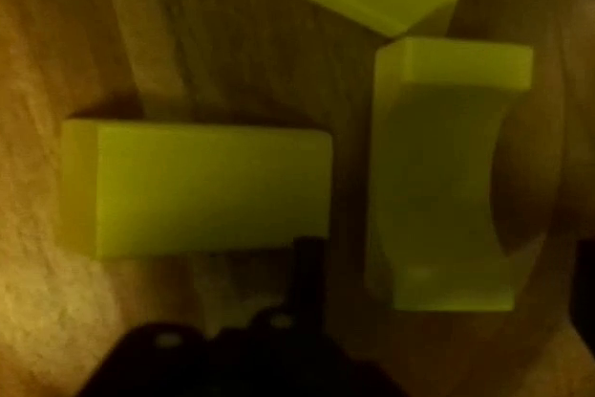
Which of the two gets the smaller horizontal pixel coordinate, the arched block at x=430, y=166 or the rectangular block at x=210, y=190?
the rectangular block
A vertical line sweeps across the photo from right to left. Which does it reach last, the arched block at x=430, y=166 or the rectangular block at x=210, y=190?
the rectangular block
